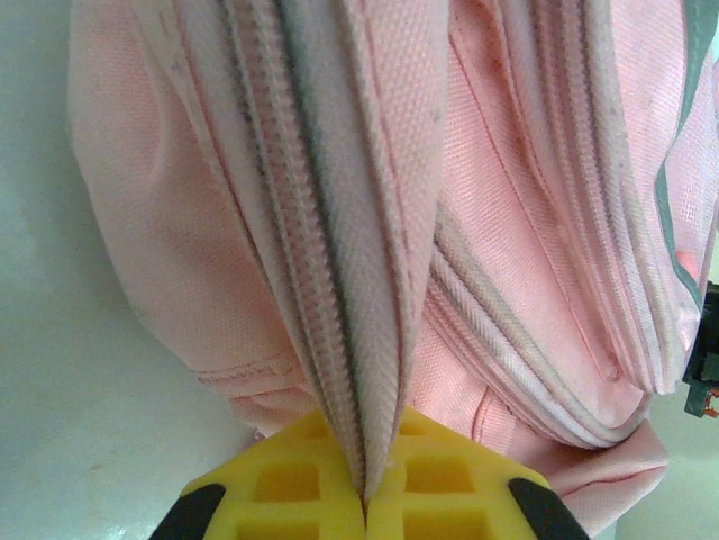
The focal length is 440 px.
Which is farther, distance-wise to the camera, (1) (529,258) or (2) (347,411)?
(1) (529,258)

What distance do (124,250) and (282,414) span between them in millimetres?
47

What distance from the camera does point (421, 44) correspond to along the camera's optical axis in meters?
0.052

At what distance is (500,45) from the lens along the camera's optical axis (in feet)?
0.246

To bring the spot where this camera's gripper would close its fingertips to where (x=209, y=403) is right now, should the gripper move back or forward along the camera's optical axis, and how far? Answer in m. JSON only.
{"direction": "forward", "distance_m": 0.028}

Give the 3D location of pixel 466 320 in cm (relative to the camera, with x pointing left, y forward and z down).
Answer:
(-2.2, 9.2, 1.1)

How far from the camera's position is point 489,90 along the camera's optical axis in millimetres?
80

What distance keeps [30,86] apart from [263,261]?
66mm

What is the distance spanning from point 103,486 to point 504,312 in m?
0.101

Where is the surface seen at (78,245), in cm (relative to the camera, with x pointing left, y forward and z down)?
(6.1, 9.5, -0.5)

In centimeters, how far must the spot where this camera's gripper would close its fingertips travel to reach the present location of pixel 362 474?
2.8

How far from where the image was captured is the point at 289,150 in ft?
0.171

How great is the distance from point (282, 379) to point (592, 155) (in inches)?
2.89

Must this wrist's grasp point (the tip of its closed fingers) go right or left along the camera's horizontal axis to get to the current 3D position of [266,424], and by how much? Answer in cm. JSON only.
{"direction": "left", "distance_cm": 2.3}

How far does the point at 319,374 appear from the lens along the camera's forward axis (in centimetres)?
6.3

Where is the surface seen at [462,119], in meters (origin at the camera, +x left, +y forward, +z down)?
(-0.018, 0.079, -0.027)

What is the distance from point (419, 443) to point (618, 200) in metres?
0.062

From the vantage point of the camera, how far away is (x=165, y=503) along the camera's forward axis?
11.5 centimetres

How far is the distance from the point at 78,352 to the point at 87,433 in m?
0.019

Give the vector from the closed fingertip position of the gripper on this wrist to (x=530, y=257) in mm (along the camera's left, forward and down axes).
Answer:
(-37, 5, -38)

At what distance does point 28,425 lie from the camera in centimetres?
9.1

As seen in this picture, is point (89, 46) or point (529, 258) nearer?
point (89, 46)

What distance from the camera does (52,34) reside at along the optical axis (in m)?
0.087

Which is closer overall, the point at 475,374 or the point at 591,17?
the point at 591,17

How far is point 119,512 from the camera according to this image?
10.7 centimetres
